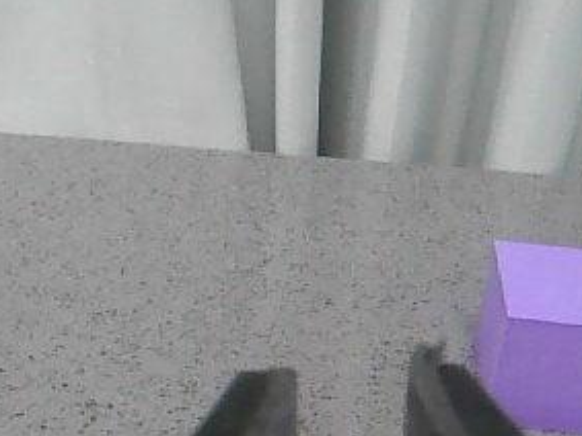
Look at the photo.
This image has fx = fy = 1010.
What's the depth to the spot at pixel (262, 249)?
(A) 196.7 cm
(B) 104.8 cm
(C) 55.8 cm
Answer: C
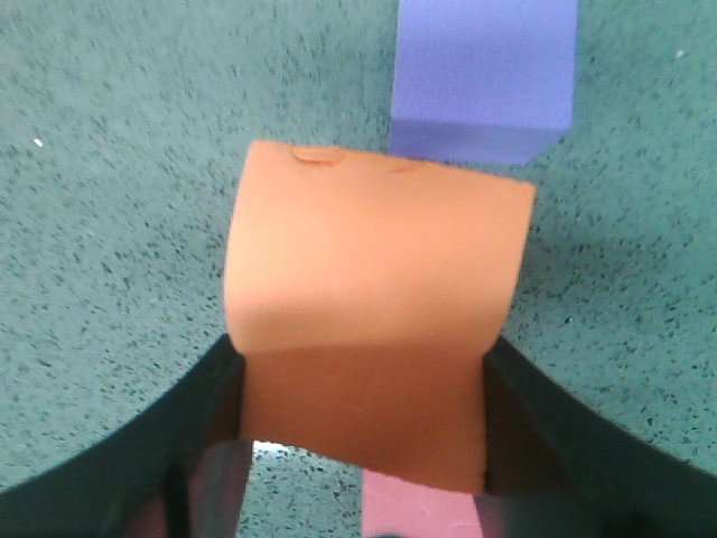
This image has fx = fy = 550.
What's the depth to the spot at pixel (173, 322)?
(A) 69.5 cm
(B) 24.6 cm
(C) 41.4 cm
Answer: B
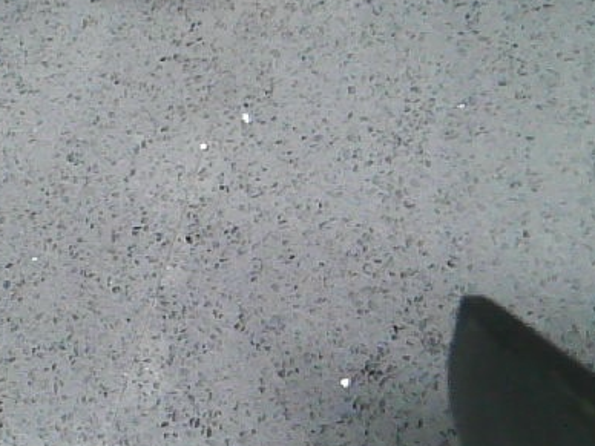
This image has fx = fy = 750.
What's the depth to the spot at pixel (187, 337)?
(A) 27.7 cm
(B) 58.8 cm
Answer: A
